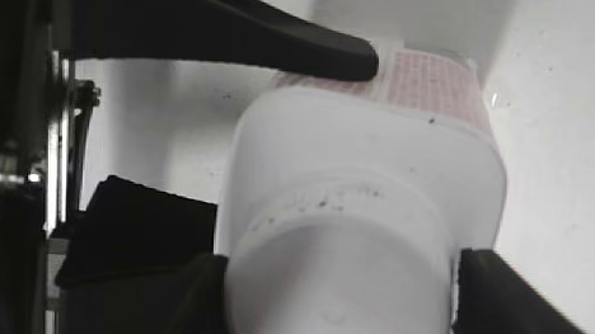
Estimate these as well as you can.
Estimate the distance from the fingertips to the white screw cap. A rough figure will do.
2 centimetres.

